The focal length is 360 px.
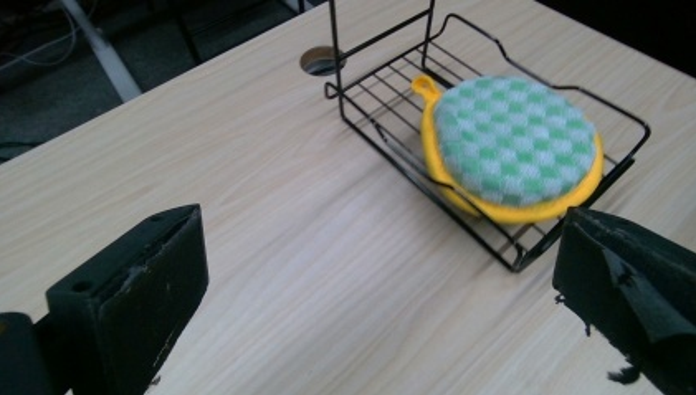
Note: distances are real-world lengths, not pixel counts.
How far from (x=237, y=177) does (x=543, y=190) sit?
23.3 centimetres

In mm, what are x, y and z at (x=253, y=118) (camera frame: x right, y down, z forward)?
(-91, -76, 345)

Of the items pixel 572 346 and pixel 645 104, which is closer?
pixel 572 346

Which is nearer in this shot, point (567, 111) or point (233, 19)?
point (567, 111)

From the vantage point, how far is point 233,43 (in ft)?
4.594

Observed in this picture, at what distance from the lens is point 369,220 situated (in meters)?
0.281

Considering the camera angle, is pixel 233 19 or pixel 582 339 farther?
pixel 233 19

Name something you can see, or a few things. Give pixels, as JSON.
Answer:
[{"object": "black wire basket", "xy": [386, 139]}]

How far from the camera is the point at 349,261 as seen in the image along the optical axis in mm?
264

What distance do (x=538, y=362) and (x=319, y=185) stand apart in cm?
19.8

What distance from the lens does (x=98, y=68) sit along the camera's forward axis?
1.343 metres

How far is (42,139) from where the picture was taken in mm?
1167

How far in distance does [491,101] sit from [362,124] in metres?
0.119

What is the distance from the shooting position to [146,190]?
30.6 centimetres

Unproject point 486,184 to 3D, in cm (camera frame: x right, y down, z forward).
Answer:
(8.6, -0.8, 22.4)

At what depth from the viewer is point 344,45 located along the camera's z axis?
396 millimetres

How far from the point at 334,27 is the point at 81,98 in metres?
1.388

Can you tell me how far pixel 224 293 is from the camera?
256mm
